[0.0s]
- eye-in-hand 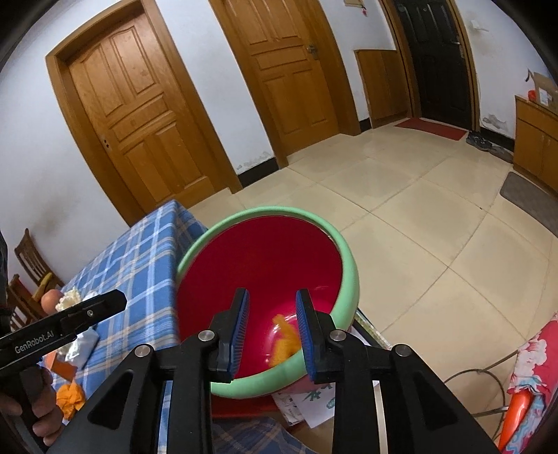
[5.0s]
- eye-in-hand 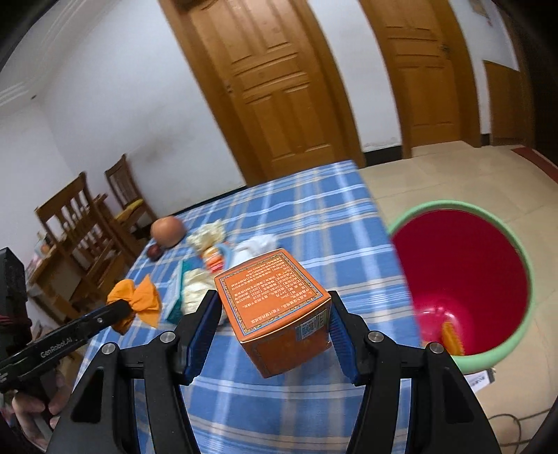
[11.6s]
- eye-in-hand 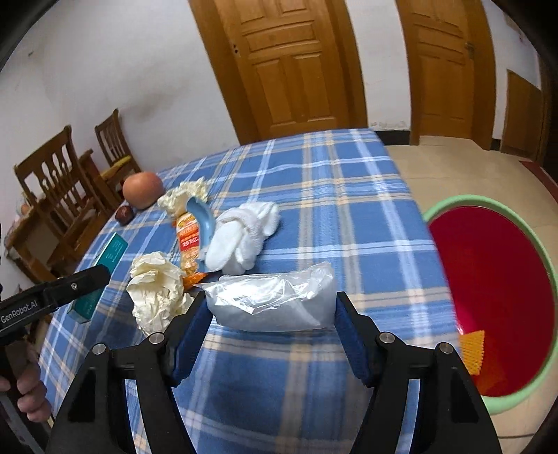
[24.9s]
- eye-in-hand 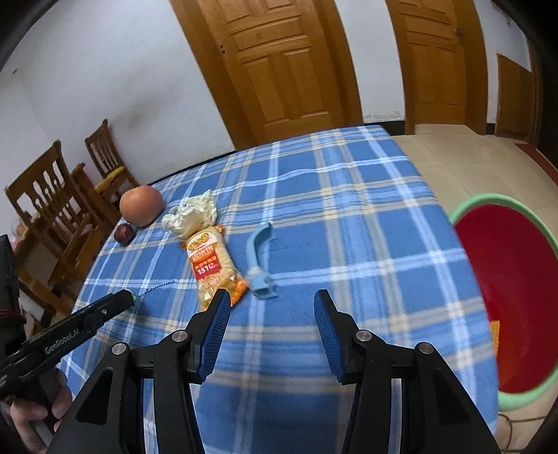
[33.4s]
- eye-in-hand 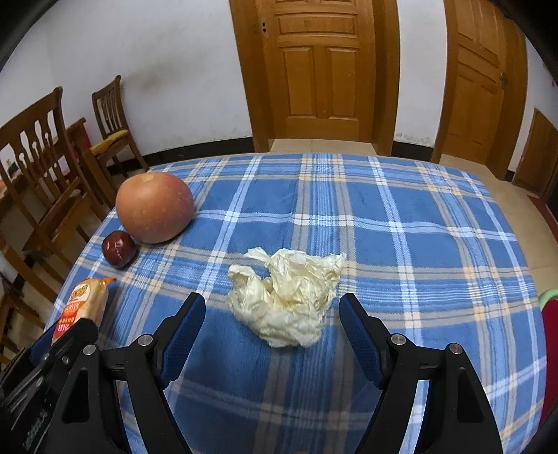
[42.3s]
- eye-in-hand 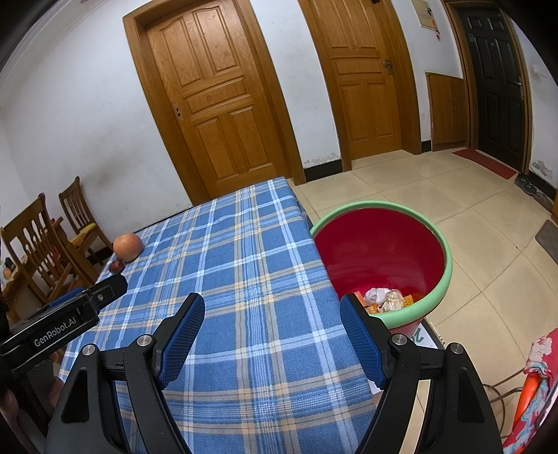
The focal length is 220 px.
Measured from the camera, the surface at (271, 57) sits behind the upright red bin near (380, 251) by 73.9 centimeters.
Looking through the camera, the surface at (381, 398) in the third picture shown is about 4.4 centimeters away.
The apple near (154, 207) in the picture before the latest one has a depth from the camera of 15.8 centimeters.
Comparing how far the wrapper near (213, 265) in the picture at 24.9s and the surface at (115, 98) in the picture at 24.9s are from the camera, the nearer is the wrapper near (213, 265) in the picture at 24.9s.
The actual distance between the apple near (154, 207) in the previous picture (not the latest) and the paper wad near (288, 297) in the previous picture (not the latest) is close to 13.2 centimeters.
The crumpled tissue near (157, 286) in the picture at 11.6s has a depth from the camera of 13.7 centimeters.
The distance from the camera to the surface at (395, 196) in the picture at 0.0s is 104.6 centimeters.
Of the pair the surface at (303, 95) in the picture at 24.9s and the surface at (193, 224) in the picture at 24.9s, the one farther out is the surface at (303, 95) in the picture at 24.9s.
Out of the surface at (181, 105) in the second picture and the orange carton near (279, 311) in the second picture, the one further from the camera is the surface at (181, 105) in the second picture.
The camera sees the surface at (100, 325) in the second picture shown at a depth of 12.3 centimeters.
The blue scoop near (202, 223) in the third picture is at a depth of 20.0 centimeters.
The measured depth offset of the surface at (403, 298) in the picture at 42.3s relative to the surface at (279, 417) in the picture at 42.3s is 26.1 centimeters.
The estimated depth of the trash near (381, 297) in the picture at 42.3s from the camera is 43.4 centimeters.
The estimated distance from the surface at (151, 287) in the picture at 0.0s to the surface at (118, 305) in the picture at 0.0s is 12.0 centimeters.
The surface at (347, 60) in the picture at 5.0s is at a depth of 103.0 centimeters.
